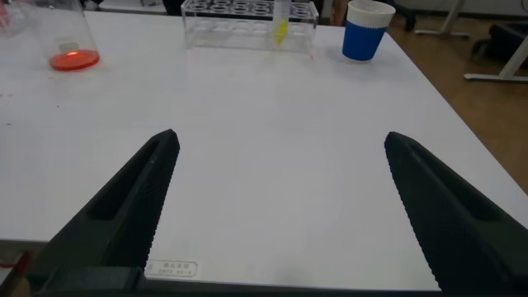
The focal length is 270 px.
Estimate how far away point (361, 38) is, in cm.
46.0
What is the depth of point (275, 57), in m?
0.495
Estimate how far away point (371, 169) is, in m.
0.298
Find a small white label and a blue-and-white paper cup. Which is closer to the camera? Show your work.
Small white label: pixel (160, 268), depth ≈ 20.7 cm
Blue-and-white paper cup: pixel (369, 15), depth ≈ 42.7 cm
Depths: 20.7 < 42.7
Closer to the camera: small white label
